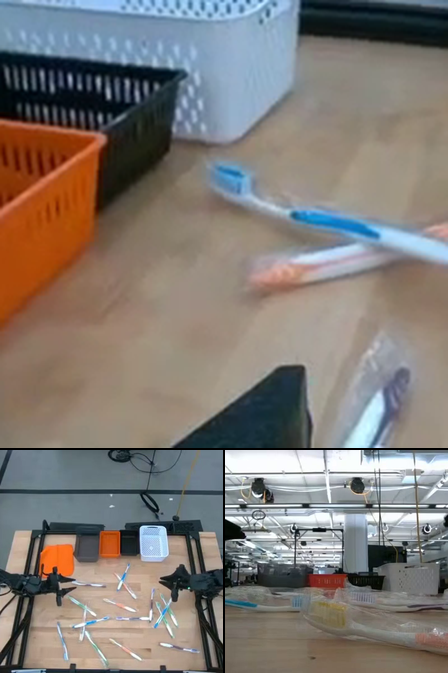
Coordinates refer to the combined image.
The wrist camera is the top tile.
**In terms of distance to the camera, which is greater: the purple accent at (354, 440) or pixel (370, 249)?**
pixel (370, 249)

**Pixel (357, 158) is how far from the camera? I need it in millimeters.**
around 469 mm

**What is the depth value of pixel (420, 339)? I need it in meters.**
around 0.304 m

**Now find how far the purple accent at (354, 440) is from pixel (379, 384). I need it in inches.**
around 1.3 in

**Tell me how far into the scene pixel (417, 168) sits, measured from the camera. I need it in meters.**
around 0.447 m

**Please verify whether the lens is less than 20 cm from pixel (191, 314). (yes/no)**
no

